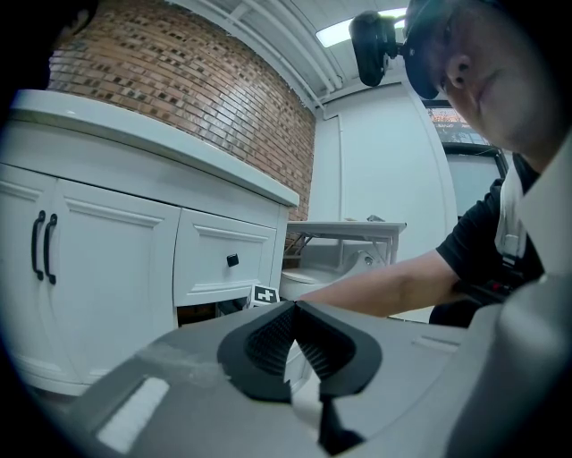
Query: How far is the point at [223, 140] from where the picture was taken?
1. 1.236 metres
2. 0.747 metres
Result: 2
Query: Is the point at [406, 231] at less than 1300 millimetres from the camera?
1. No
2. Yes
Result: 2
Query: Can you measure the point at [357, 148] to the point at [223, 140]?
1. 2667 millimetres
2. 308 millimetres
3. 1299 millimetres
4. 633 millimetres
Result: 3
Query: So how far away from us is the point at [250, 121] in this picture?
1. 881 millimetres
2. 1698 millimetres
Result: 1
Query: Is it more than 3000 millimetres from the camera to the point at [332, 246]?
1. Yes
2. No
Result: 2
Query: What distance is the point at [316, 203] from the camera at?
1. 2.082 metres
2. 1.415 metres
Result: 2
